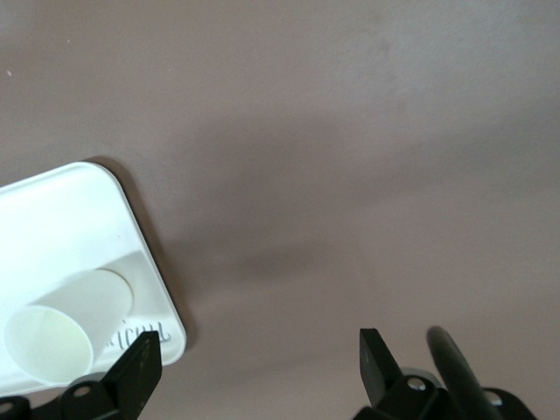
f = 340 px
The camera sees pixel (537, 202) at a depth of 11 in.
The photo places pixel (281, 37) at a depth of 10 in.
The segment joining the tray at (79, 232) and pixel (138, 351) has a length of 10 in.
The camera sees the tray at (79, 232) at a depth of 13 in.
Of pixel (138, 351) and pixel (450, 247), the one sitting further away is pixel (450, 247).
